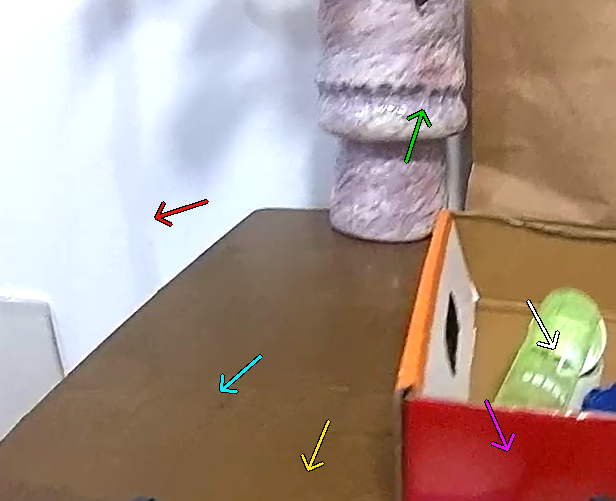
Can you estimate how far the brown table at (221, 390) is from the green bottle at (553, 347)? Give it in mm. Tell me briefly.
Looks like 182 mm.
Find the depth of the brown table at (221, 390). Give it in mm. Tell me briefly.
Looks like 356 mm.
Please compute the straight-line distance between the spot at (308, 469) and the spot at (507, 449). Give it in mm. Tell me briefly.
Close to 109 mm.
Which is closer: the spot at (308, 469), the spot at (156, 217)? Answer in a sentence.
The closer one is the spot at (308, 469).
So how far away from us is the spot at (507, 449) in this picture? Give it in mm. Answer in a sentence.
It's about 211 mm away.
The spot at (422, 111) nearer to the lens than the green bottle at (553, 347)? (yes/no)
No.
